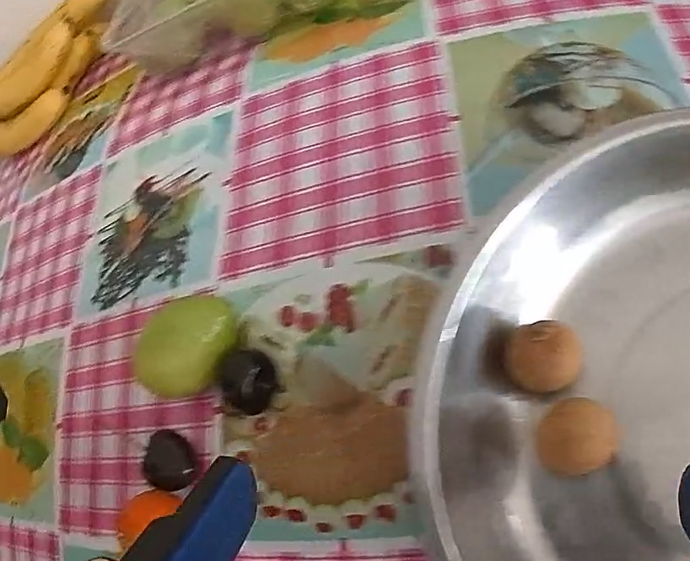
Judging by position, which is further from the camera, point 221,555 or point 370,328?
point 370,328

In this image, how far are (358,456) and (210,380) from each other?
74 millimetres

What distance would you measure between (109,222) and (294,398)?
0.197m

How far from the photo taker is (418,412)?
0.517 feet

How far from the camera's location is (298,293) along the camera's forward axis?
23.5 cm

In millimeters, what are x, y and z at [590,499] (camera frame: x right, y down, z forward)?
(82, 76, 152)

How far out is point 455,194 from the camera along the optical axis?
0.223m

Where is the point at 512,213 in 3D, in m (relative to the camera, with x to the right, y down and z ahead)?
(0.057, -0.024, 0.171)

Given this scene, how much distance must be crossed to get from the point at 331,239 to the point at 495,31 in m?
0.147

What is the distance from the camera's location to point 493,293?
0.174 m

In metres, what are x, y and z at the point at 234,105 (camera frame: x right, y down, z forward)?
(-0.074, -0.111, 0.313)

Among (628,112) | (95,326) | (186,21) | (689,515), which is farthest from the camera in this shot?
(186,21)

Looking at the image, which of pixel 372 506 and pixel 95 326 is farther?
pixel 95 326

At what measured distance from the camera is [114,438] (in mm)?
251

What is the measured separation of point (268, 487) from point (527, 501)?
0.349 feet

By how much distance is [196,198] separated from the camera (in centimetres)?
29.2

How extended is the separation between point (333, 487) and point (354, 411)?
3.2 centimetres

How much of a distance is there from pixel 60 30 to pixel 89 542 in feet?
1.359

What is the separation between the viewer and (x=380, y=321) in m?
0.213

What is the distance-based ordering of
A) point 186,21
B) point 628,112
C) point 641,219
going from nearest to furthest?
point 641,219, point 628,112, point 186,21

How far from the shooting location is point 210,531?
3.48 inches

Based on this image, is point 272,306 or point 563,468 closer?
point 563,468

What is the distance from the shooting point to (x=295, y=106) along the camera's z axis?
0.289m
